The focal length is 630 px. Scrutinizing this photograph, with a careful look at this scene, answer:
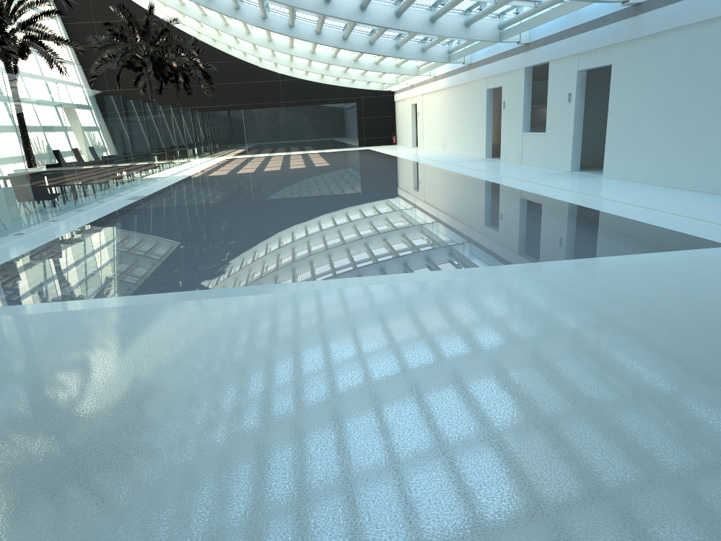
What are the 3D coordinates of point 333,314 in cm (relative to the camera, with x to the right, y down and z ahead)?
(-22, 36, 512)

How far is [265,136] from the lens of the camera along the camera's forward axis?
41.6 meters

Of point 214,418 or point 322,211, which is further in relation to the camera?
point 322,211

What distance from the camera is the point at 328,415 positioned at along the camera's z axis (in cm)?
324

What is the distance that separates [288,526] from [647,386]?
85.3 inches

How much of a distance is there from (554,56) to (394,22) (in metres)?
4.39

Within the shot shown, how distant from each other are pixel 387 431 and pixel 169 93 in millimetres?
42160

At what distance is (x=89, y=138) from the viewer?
16.6 m

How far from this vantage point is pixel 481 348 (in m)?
4.12

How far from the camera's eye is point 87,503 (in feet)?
8.30

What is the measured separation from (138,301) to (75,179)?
34.0ft

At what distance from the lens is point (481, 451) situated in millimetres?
2772

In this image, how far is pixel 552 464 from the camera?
262 cm

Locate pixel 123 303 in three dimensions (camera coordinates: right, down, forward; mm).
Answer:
(-2240, 317, 6002)

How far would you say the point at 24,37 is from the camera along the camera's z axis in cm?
2290

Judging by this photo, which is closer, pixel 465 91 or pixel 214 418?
pixel 214 418

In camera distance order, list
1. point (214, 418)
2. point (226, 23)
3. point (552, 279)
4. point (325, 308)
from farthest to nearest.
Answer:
point (226, 23) → point (552, 279) → point (325, 308) → point (214, 418)

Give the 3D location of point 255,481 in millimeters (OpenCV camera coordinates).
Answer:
(-460, 907, 2624)

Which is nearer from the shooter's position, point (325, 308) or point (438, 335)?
point (438, 335)

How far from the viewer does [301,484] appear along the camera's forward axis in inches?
101

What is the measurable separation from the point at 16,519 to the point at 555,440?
236 centimetres

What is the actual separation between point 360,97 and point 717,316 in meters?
40.2

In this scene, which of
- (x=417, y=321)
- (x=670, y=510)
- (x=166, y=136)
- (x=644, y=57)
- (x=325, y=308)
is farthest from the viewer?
(x=166, y=136)
